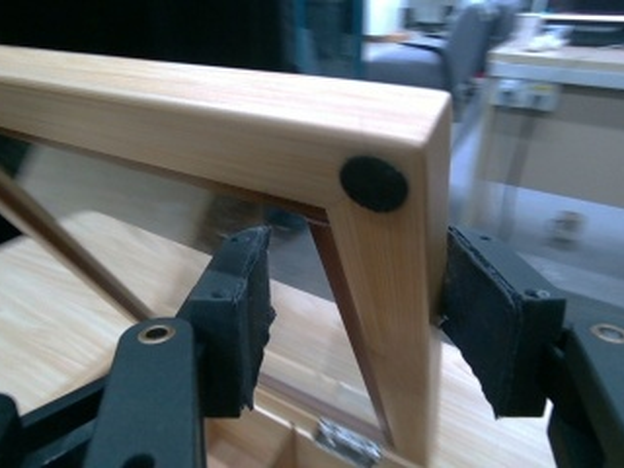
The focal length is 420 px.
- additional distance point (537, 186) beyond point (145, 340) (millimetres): 1275
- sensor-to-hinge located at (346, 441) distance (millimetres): 235
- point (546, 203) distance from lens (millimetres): 1893
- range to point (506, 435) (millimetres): 316
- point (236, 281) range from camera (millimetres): 77
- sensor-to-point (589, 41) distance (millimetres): 1310
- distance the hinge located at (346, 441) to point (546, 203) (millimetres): 1979
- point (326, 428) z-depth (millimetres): 240
